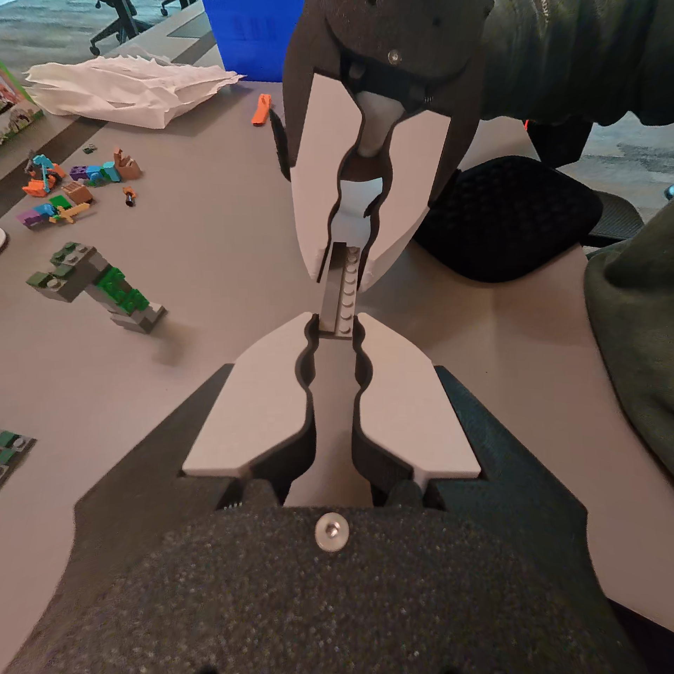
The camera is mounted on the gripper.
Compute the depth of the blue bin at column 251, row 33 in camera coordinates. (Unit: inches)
16.6 in from the camera.
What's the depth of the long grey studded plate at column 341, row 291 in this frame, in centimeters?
About 14.8 cm from the camera.
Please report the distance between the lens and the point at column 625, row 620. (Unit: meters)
0.123 m, roughly.
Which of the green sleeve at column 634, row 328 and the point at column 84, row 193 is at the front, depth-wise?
It looks like the green sleeve at column 634, row 328 is nearer.
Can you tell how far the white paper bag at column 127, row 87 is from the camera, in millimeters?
Roughly 368 mm from the viewpoint.
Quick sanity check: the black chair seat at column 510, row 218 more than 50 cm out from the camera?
nope
